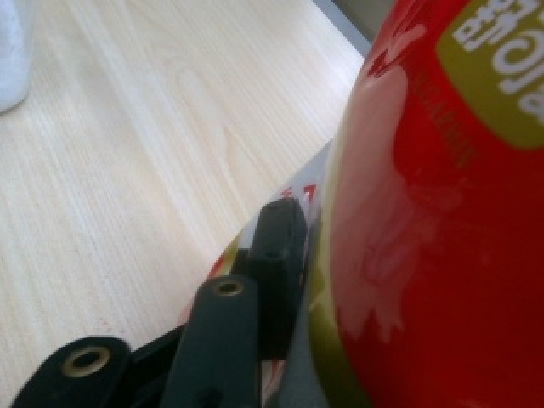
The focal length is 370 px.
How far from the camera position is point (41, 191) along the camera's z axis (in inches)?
7.49

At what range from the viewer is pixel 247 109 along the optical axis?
1.045 feet

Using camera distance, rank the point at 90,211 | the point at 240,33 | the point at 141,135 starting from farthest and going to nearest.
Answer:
1. the point at 240,33
2. the point at 141,135
3. the point at 90,211

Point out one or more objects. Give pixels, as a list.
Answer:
- pouch [521, 238]

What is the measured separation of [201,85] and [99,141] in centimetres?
11.3

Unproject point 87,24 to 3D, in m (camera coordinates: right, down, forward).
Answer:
(-0.140, -0.137, 0.292)

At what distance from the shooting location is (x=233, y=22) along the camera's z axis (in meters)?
0.41

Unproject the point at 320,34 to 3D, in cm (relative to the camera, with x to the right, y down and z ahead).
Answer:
(7.0, -24.3, 52.6)

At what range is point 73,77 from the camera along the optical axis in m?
0.25

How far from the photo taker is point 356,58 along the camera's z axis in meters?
0.54

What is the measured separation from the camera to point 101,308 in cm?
16.8

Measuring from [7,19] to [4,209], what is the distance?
3.32 inches

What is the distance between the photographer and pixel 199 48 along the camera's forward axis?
345 mm

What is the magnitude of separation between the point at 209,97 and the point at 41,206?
160 millimetres

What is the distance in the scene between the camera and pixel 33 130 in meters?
0.21

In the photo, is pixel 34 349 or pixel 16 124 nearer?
pixel 34 349

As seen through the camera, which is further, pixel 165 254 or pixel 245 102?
pixel 245 102
